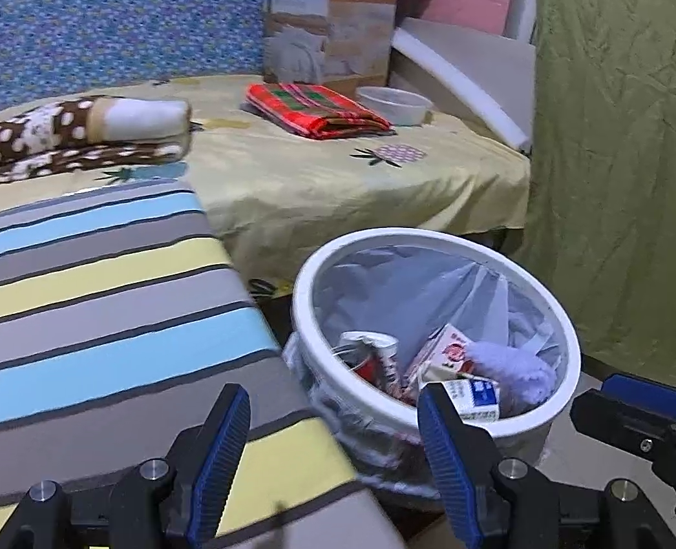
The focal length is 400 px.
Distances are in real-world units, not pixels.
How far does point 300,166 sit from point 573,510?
2.337 ft

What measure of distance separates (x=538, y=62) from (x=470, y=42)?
0.898ft

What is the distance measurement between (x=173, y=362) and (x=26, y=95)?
4.499 ft

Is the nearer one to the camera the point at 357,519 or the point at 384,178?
the point at 357,519

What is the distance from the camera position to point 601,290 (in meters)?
0.904

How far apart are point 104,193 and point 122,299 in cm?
20.8

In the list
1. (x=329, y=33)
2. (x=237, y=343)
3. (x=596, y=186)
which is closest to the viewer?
(x=237, y=343)

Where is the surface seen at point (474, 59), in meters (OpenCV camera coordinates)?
(0.422, -0.672, 1.054)

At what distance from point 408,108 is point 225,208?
74.6 cm

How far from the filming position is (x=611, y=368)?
94.0cm

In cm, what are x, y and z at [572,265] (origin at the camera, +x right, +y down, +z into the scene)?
(63.5, -3.0, 94.4)

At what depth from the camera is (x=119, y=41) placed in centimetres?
105.3

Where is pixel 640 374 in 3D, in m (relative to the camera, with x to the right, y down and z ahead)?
(0.872, 0.278, 0.874)

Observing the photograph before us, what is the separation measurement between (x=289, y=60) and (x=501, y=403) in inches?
51.65

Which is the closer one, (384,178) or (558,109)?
(384,178)

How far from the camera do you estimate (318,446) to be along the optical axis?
0.669ft

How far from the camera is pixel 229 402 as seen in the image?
4.09 inches

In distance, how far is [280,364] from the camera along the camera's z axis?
0.250 m

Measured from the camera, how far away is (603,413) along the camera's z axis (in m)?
0.126

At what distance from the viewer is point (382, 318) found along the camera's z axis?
16.39 inches

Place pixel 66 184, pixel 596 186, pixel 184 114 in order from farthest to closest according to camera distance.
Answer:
pixel 596 186, pixel 184 114, pixel 66 184

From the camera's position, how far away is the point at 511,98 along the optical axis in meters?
0.986

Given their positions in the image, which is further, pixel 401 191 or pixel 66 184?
pixel 401 191
